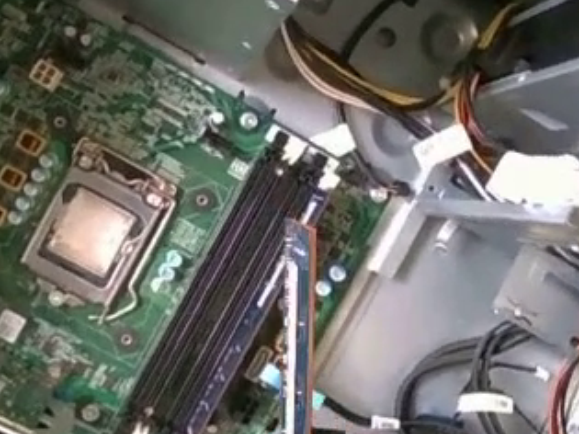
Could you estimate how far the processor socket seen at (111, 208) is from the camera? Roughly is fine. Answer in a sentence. From the lens, the processor socket seen at (111, 208) is about 34 centimeters away.
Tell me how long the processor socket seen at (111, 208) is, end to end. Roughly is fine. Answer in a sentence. The length of the processor socket seen at (111, 208) is about 7 centimeters.
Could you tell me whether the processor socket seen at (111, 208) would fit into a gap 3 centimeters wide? no
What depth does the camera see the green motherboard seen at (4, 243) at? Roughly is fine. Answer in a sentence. From the viewpoint of this photo, the green motherboard seen at (4, 243) is 34 centimeters away.
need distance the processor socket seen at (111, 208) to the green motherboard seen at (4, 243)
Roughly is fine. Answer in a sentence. Taking depth into account, the processor socket seen at (111, 208) and the green motherboard seen at (4, 243) are 5 centimeters apart.
